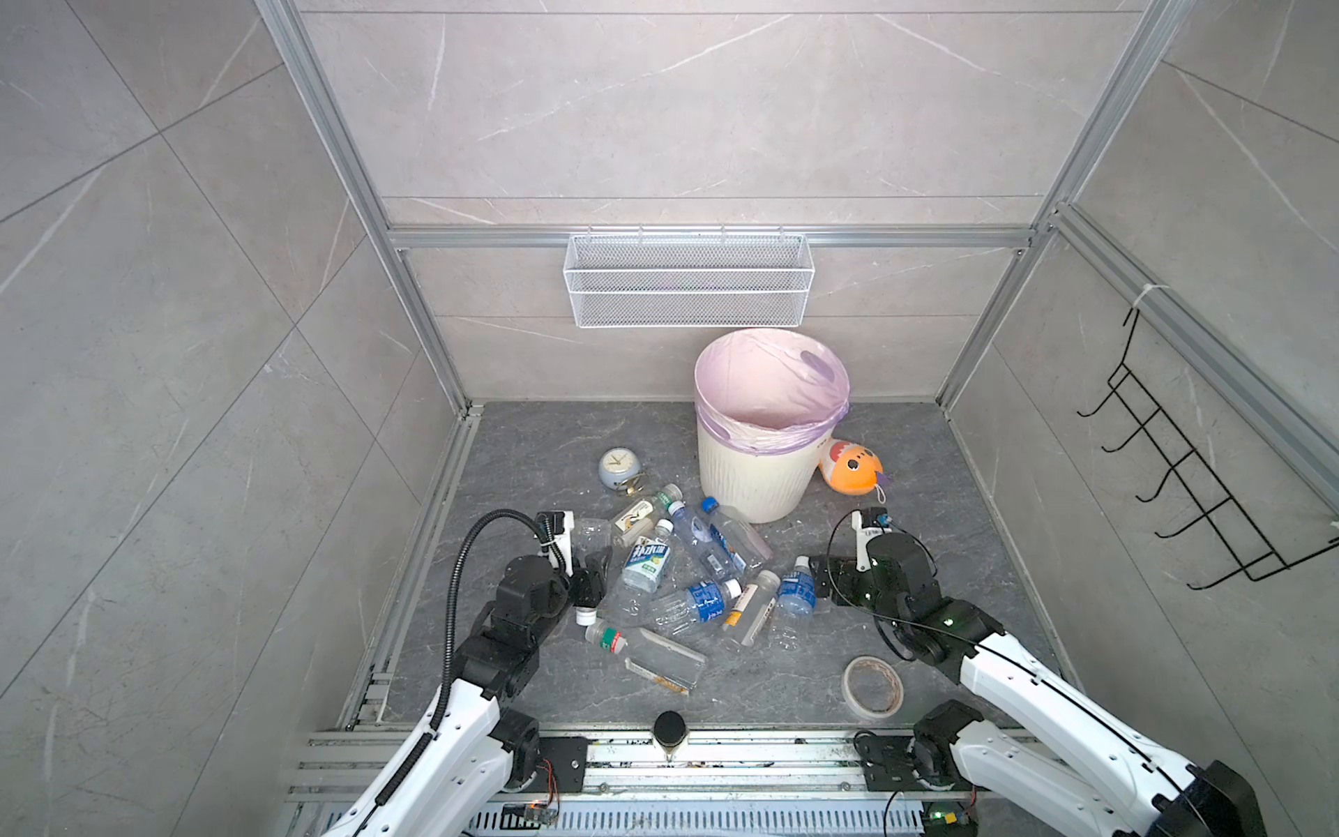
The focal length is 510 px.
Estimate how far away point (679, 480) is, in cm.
108.6
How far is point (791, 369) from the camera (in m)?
0.98
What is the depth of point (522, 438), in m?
1.16
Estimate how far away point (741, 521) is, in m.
1.01
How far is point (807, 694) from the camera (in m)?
0.82
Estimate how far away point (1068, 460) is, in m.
0.91
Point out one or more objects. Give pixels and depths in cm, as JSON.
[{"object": "clear bottle red green cap", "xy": [658, 658], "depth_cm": 85.2}, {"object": "pink bin liner bag", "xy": [762, 392], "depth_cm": 103.4}, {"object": "beige tape roll", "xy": [871, 686], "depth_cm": 82.8}, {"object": "white wire mesh basket", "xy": [609, 287], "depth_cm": 89.8}, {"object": "cream plastic waste bin", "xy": [761, 486], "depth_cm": 89.9}, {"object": "orange fish plush toy", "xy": [855, 470], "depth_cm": 98.6}]
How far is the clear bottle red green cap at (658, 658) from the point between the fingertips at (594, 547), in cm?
22.3
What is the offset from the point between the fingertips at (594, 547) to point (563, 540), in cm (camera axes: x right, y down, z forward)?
-2.8, -2.8, -9.7
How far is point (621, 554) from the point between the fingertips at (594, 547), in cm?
16.4
